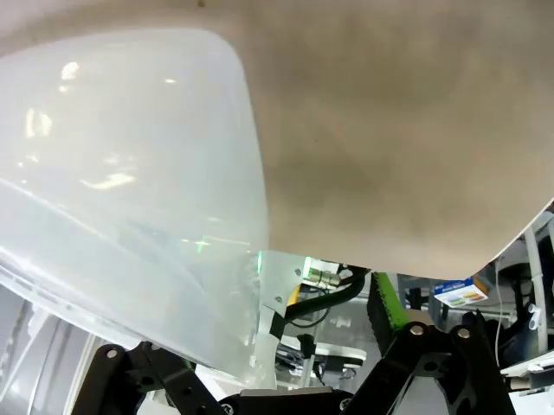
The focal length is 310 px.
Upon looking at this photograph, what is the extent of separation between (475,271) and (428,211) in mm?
90

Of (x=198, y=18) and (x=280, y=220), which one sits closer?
(x=198, y=18)

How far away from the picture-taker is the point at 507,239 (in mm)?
160

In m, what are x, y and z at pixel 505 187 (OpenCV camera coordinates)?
(0.115, -0.014, 0.129)

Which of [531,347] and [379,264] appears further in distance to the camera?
[531,347]

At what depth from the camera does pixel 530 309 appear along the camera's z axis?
0.893 meters

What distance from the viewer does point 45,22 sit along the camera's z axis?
100 millimetres

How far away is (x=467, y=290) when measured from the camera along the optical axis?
1.111 meters

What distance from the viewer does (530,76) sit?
0.080 meters

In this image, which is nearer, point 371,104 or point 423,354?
point 423,354

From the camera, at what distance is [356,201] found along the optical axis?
0.167 m

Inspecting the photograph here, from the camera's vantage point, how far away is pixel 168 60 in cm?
10.5

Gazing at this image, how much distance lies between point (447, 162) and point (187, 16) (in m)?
0.126

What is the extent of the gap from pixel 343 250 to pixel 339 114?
0.371 feet

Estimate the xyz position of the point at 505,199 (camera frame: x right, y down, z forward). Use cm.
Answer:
(12.0, -0.8, 13.5)

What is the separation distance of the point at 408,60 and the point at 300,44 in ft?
0.127

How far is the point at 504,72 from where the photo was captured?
0.276ft
